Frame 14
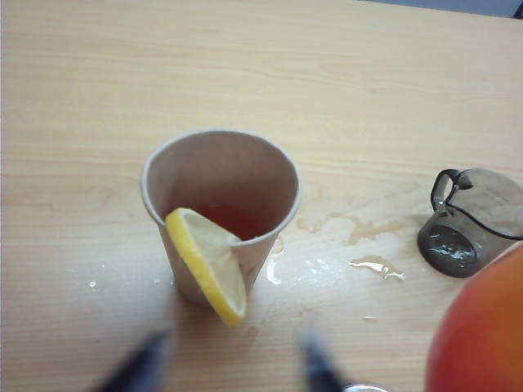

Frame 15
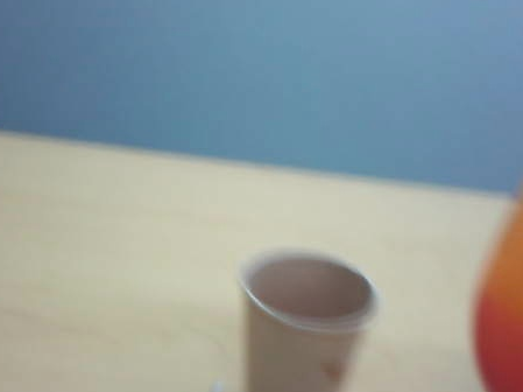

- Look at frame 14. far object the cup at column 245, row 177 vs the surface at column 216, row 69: surface at column 216, row 69
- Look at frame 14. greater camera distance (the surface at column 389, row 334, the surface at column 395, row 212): surface at column 395, row 212
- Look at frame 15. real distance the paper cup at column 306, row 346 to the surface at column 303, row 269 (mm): 69
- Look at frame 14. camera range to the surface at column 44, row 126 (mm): 307
